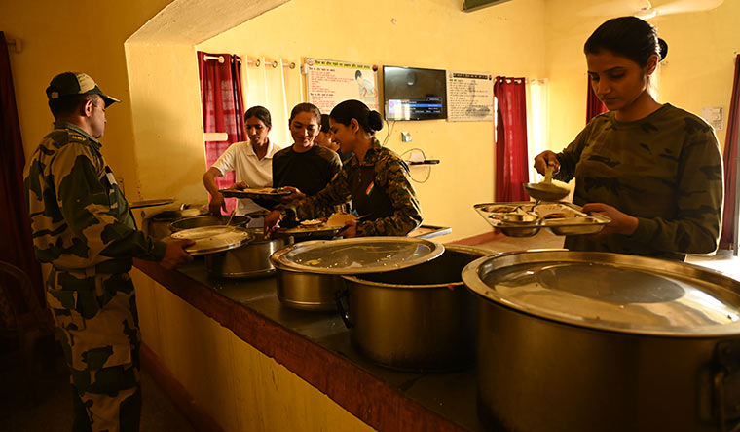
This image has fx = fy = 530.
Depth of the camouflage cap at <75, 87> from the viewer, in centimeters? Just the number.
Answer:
212.3
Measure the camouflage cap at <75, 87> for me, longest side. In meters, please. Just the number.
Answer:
0.288
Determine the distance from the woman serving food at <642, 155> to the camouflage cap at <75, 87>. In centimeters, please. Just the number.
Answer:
207.9
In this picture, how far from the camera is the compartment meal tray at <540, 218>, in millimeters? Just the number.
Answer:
1212
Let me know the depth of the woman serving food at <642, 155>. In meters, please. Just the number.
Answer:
1.554
